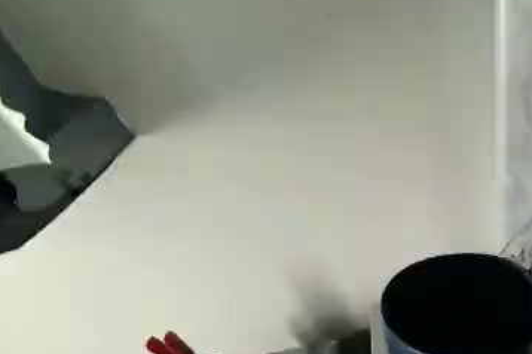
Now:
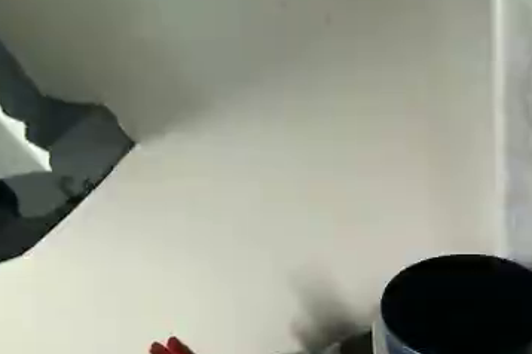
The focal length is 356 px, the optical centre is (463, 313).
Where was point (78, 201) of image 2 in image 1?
[76, 195]
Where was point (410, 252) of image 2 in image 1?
[409, 251]
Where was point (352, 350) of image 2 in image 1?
[350, 347]
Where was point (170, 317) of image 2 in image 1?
[165, 313]
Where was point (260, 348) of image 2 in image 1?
[257, 345]
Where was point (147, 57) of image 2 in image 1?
[148, 50]
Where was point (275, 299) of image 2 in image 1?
[273, 296]
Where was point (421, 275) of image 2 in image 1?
[421, 274]
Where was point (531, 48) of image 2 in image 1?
out of view
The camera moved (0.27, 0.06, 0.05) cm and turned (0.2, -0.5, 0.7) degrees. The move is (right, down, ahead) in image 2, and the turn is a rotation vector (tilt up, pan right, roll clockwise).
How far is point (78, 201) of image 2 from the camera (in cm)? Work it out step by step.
Same point in image 1: (76, 195)
Lens distortion: too large to triangulate
Depth by eye ~ 31.5 cm
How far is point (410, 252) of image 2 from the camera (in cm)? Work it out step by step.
Same point in image 1: (409, 251)
Lens distortion: small
Corrected for the turn = (409, 251) rotated by (-0.2, 0.5, -0.7) degrees = (411, 253)
Parallax in x = 411 - 410 = 1 px, too small to triangulate
Depth by eye ~ 59.9 cm
